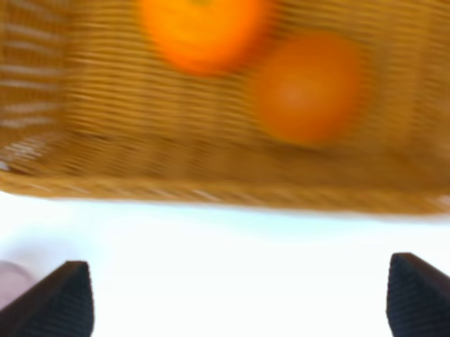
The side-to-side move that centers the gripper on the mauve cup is 15.1 cm left.
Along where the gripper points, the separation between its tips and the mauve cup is 15.2 cm.
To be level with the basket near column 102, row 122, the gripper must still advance 18.8 cm.
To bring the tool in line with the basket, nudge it left.
